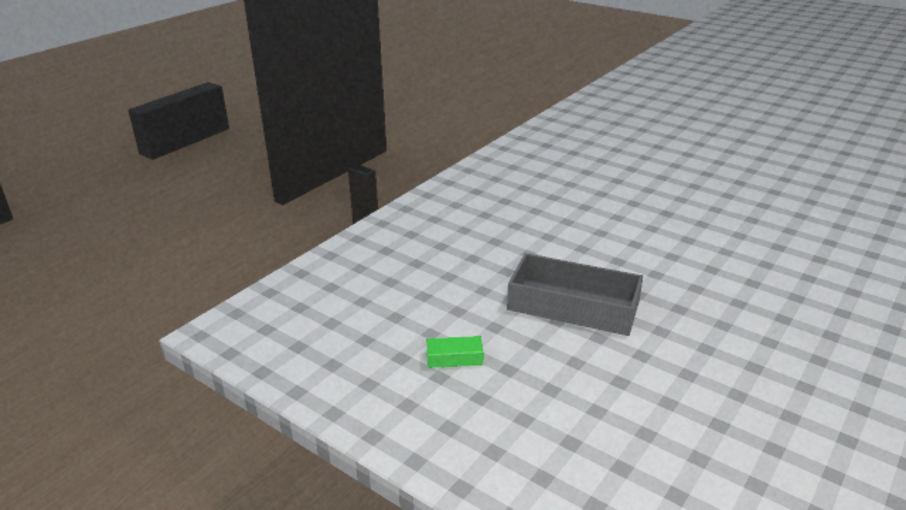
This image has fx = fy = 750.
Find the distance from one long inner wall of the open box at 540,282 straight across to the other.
62 millimeters.
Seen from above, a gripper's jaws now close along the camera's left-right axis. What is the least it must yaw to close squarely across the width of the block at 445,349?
86°.
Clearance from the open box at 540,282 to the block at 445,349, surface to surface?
77 millimeters.
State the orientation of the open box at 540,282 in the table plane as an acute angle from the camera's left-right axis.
21°.
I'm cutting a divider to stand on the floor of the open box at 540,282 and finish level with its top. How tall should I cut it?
34 millimeters.
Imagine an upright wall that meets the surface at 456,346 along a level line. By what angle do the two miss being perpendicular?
2°.
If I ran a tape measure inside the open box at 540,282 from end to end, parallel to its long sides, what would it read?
134 millimeters.
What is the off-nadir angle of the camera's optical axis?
58°.
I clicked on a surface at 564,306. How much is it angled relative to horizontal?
90°.
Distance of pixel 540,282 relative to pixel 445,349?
183 millimeters.
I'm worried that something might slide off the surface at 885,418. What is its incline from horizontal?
0°.
